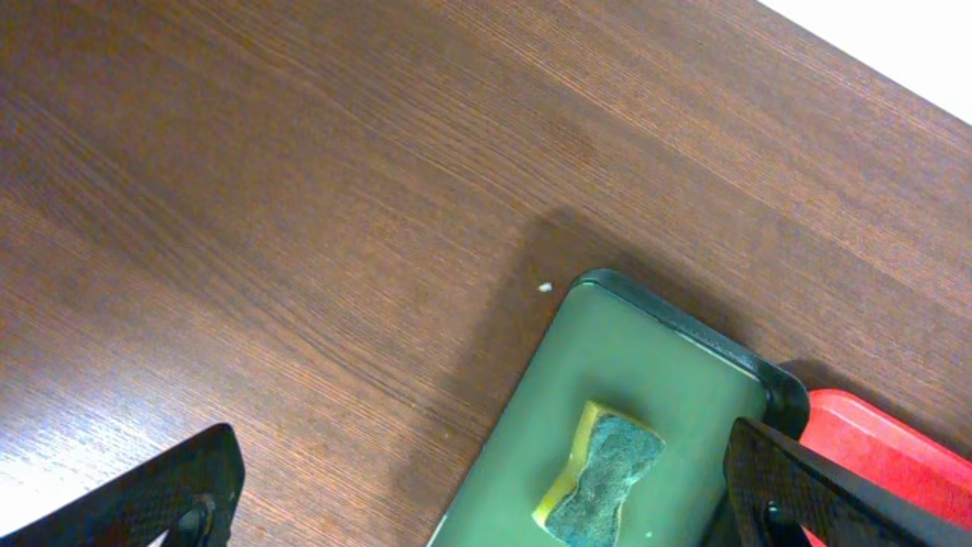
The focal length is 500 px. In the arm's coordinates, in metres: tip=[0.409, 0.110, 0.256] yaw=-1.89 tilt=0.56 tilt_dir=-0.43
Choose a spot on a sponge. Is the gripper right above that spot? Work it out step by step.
Sponge: pixel (615, 450)
Where the gripper would land: (459, 358)
Gap right in the picture ≈ 0.109 m
Gap up in the picture ≈ -0.061 m
Picture right, in the arm's axes = (cos(yaw), sin(yaw)) = (cos(-1.89), sin(-1.89)) = (-0.314, -0.949)
Picture up, in the arm's axes = (-sin(yaw), cos(yaw)) = (0.949, -0.314)
Move = gap right × picture right + gap up × picture up = 0.109 × (-0.314, -0.949) + (-0.061) × (0.949, -0.314) = (-0.092, -0.084) m
Target = tip + move = (0.409, 0.110) + (-0.092, -0.084) = (0.317, 0.026) m
Length of the move = √((-0.092)² + (-0.084)²) = 0.125 m
Lined up (within 0.02 m)? 0.125 ≥ 0.02, so no
